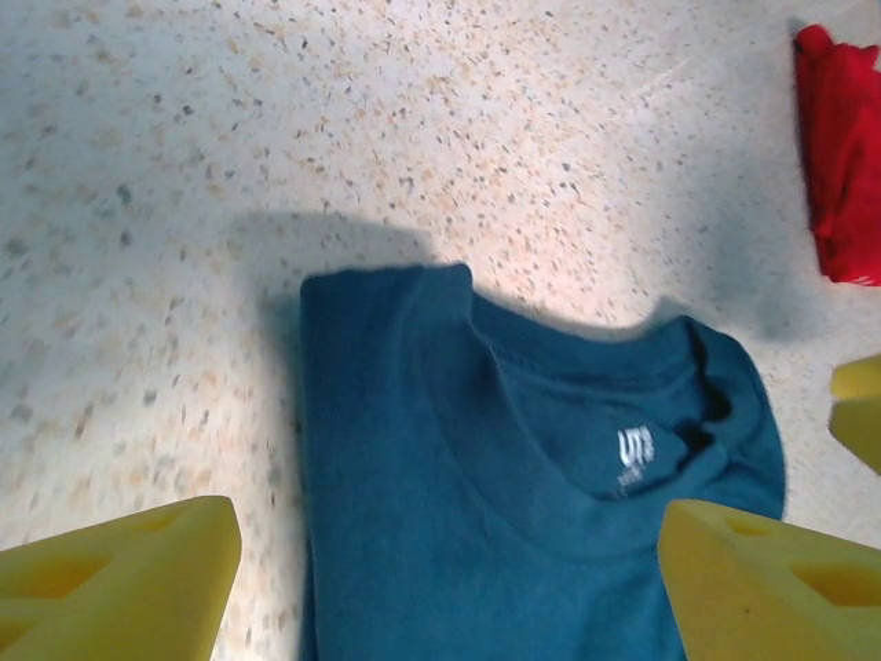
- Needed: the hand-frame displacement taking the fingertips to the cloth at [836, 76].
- The hand-frame displacement from the fingertips to the cloth at [836, 76] is 26 cm to the right, 6 cm up and 34 cm forward.
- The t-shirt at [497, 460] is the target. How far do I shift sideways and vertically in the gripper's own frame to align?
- Aligning the claw with the t-shirt at [497, 460] in the gripper's frame takes 1 cm to the right and 3 cm down.
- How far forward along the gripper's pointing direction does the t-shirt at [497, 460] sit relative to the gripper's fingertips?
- Projected onto the approach axis, the distance from the fingertips to the t-shirt comes to 6 cm.
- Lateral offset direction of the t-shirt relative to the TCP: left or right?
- The lateral correction needed for the t-shirt is to the right.
